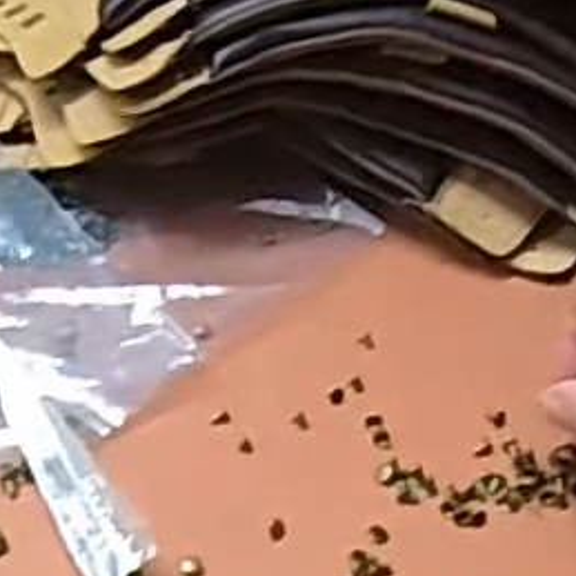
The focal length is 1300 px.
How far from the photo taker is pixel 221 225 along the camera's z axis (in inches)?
17.68

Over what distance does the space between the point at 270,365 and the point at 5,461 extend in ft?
0.28

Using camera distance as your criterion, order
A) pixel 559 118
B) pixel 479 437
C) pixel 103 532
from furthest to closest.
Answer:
pixel 559 118 → pixel 479 437 → pixel 103 532

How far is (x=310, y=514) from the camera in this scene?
14.31 inches

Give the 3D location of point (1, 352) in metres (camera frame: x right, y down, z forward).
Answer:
(-0.083, 0.019, 0.377)

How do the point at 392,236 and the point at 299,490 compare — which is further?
the point at 392,236

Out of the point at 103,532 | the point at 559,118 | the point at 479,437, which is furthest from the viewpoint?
the point at 559,118

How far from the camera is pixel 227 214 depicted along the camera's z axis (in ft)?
1.49

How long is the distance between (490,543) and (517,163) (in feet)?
0.47

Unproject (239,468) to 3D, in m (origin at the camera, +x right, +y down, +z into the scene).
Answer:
(-0.014, 0.052, 0.373)

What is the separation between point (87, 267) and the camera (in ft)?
1.38

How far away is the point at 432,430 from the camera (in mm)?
392

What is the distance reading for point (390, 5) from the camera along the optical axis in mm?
421

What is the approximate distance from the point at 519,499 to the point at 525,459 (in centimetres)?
1.5

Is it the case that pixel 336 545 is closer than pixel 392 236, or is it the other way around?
pixel 336 545

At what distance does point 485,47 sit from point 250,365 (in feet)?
0.43

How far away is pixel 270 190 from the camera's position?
0.47 meters

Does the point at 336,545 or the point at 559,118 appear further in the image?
the point at 559,118

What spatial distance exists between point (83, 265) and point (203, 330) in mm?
46

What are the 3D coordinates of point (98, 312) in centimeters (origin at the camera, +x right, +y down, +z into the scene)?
(-5.9, 0.8, 40.8)

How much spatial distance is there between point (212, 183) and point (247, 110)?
0.04m

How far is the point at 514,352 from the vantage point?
41.9 centimetres

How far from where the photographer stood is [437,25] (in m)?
0.42
